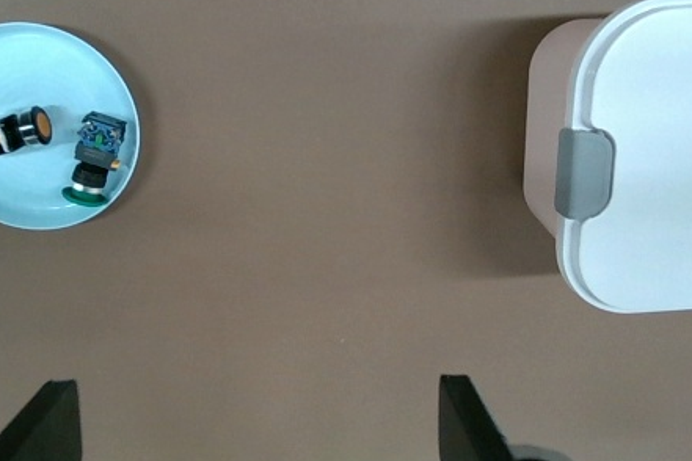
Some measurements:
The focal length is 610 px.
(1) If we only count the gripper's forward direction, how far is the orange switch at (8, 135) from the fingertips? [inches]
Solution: 13.8 in
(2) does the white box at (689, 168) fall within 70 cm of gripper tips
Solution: Yes
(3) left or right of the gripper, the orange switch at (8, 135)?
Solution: Left
